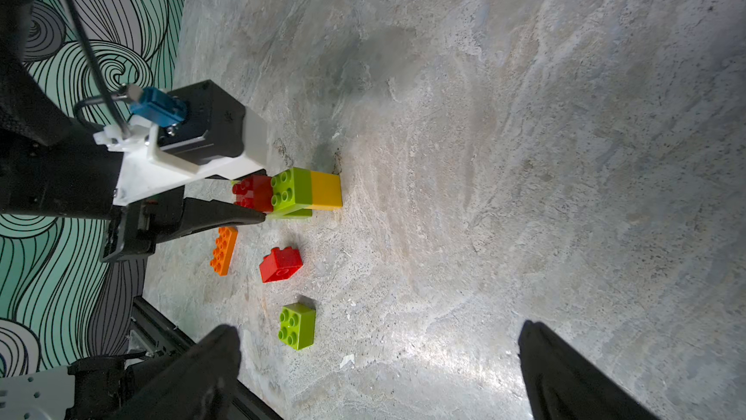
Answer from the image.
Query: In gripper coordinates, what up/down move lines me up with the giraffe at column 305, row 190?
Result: 4.2cm down
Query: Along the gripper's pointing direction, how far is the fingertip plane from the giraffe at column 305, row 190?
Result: 16.6cm
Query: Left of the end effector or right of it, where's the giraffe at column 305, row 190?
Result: left
